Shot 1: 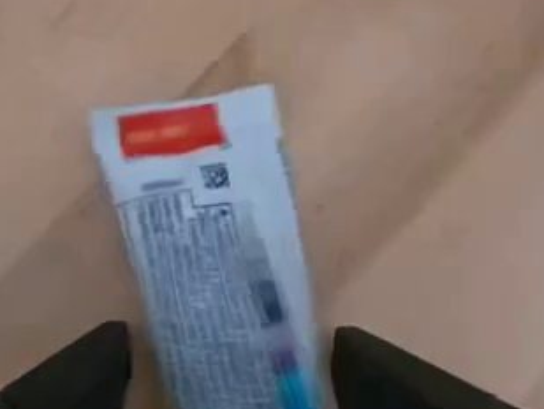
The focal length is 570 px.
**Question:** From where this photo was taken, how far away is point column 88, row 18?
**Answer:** 0.109 metres

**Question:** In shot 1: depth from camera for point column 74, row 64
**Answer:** 0.107 metres

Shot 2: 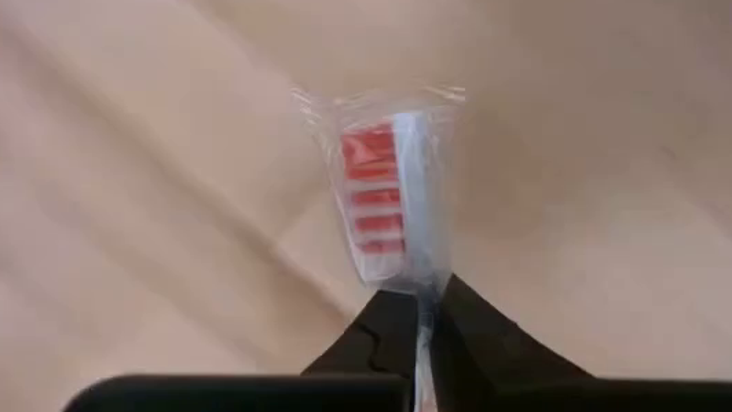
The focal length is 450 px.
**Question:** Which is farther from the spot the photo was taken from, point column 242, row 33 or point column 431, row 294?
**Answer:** Point column 242, row 33

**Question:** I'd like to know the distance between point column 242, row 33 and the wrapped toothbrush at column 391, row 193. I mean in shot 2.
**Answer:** 0.064 metres

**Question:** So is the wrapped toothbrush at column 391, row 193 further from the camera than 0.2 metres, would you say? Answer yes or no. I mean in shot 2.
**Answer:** No

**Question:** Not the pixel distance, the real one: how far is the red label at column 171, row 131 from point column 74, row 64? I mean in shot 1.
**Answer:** 0.025 metres

